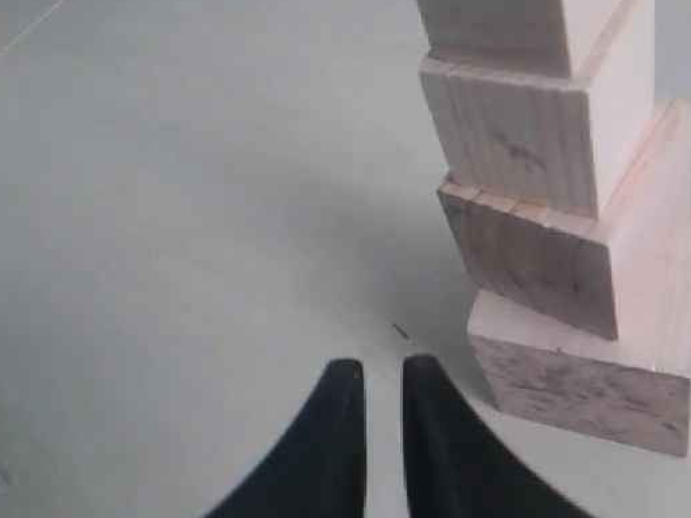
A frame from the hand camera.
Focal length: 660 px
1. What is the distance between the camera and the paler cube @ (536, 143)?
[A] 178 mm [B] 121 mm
A
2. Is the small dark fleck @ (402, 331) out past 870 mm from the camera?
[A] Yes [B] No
B
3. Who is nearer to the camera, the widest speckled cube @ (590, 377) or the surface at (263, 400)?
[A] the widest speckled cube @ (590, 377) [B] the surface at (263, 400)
A
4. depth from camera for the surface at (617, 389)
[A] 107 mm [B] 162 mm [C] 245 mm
C
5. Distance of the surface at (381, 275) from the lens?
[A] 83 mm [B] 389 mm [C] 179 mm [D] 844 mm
B
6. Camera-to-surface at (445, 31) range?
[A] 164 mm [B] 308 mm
A
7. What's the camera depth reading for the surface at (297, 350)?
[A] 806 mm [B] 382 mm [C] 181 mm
B
